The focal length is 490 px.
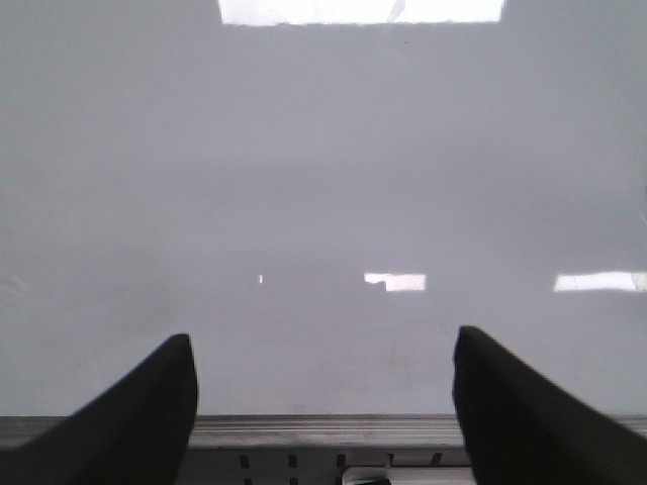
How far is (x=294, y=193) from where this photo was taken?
29.6cm

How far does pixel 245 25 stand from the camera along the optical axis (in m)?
0.293

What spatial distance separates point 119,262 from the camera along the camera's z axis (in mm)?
295

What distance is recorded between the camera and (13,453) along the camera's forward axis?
0.069 m

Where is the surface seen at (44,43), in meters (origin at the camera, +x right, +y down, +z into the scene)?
(-0.165, -0.110, 0.291)

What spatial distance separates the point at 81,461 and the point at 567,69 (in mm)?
318

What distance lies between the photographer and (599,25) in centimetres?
29.7

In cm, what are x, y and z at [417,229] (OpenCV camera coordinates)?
(5.4, -0.1, 29.9)

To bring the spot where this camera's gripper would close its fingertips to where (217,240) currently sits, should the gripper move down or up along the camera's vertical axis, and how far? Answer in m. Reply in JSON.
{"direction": "up", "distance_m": 0.026}

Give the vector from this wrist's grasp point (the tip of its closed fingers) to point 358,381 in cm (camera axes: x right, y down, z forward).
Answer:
(1.8, 5.9, 18.2)

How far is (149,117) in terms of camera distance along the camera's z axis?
293 millimetres

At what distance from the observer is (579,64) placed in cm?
29.8

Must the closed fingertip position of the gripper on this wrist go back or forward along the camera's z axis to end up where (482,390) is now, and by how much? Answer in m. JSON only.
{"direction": "back", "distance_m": 0.019}

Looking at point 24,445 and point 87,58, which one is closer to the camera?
point 24,445

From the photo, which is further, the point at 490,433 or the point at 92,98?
the point at 92,98

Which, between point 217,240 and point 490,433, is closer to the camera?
point 490,433

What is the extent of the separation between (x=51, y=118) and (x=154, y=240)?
9.3 centimetres

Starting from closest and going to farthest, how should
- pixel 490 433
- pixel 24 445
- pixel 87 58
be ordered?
1. pixel 24 445
2. pixel 490 433
3. pixel 87 58

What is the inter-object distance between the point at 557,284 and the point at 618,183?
0.232 ft

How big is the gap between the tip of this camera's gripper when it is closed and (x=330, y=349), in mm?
186

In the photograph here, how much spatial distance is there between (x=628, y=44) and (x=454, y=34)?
0.105m

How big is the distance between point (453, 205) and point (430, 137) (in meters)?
0.043

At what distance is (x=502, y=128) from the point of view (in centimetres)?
29.8

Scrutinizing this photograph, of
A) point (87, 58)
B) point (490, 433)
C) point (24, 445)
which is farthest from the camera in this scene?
point (87, 58)

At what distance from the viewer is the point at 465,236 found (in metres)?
0.299

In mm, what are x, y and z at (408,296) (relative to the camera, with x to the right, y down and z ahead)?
(49, 39, 299)

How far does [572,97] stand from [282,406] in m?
0.254
